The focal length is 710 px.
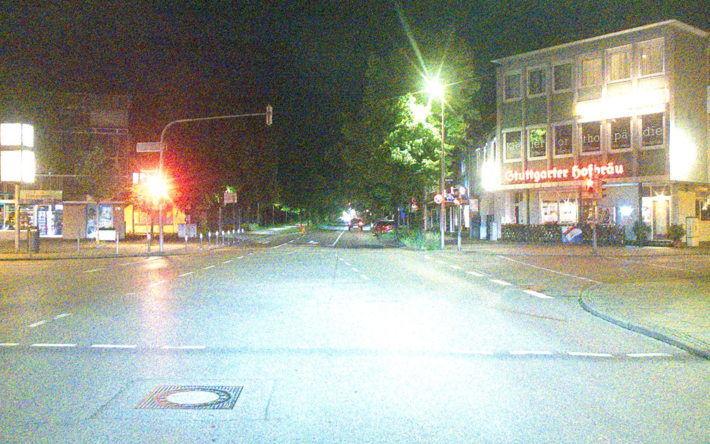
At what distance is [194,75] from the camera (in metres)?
60.7

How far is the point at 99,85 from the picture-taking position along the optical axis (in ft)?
183

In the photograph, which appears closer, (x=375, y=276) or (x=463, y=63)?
(x=375, y=276)

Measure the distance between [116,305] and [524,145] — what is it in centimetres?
3121

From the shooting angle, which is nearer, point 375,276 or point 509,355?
point 509,355

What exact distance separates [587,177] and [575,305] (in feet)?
83.2

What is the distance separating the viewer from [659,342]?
9.23 m

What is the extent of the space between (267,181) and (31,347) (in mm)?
62274

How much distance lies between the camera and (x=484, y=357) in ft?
26.5

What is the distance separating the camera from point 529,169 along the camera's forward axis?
1558 inches

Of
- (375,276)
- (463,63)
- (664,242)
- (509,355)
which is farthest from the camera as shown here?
(463,63)

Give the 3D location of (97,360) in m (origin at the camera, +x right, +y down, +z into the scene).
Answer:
(-2.73, 1.40, 7.49)

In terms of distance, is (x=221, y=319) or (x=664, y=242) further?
(x=664, y=242)

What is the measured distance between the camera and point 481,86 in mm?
40414

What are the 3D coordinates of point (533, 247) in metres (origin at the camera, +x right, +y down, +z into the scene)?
(8.75, 1.21, 35.03)

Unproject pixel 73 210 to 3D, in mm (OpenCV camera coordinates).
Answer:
(-20673, -825, 51750)

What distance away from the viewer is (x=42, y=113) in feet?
165

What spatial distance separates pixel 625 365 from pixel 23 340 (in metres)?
7.17

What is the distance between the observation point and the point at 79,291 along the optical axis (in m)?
14.9

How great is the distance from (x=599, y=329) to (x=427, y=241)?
26.6 m

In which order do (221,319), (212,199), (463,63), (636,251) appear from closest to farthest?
(221,319)
(636,251)
(463,63)
(212,199)

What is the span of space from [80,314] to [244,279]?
7.19 m

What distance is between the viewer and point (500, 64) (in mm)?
40280
